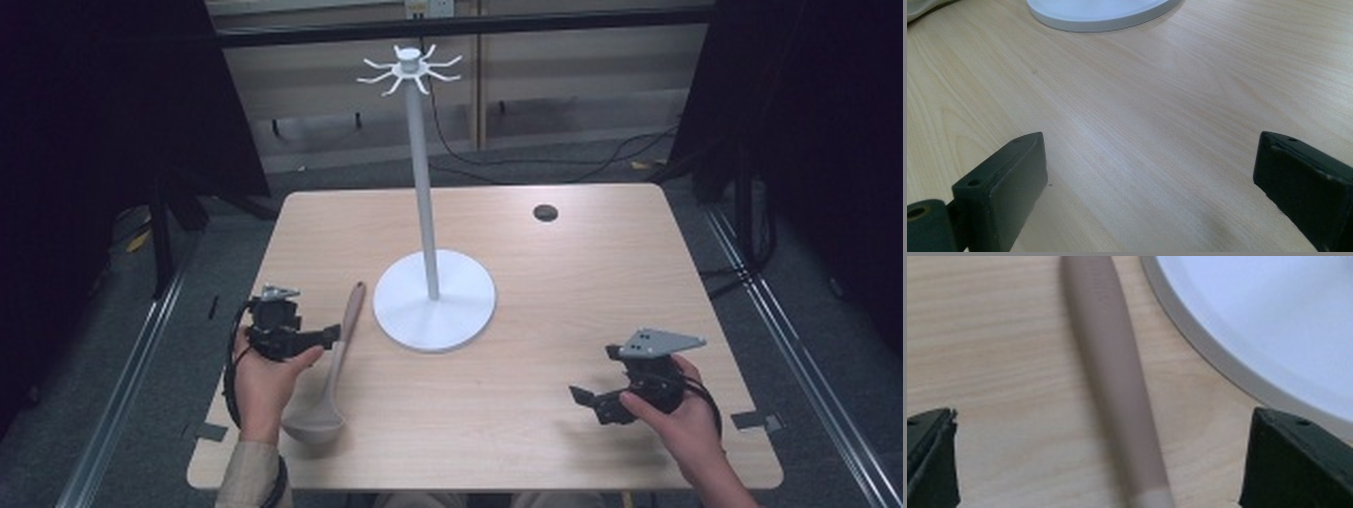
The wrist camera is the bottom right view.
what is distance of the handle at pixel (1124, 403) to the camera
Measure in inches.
6.8 in
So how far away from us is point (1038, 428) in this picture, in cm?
17.0 cm
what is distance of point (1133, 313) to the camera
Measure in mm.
209 mm
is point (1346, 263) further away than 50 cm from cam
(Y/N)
N
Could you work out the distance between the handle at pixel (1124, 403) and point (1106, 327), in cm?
3.5 cm
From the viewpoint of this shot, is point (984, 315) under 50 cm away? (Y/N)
Y
